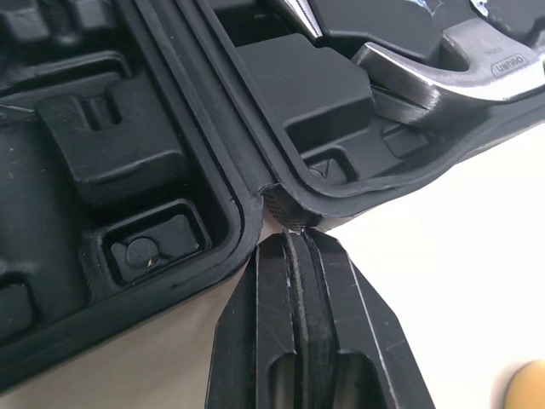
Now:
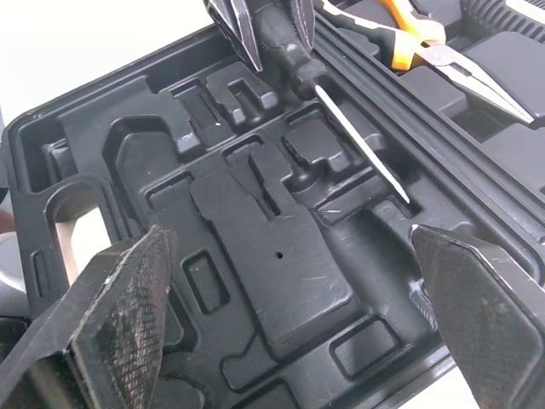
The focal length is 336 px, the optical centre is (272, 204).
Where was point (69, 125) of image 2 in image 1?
out of view
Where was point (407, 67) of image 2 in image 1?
out of view
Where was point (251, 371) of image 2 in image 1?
out of view
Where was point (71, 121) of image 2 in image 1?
out of view
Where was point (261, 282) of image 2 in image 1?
out of view
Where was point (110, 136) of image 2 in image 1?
out of view
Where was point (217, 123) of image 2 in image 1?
out of view
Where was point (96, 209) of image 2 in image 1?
out of view
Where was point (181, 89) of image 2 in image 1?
out of view
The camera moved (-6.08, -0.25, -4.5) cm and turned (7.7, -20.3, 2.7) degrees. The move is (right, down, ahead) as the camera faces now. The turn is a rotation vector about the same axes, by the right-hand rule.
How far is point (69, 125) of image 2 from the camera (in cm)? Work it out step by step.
Match in image 1: out of view, so can't triangulate
Depth ≈ 20.1 cm
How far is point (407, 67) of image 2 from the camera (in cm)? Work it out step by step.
Match in image 1: out of view, so can't triangulate
Depth ≈ 18.9 cm
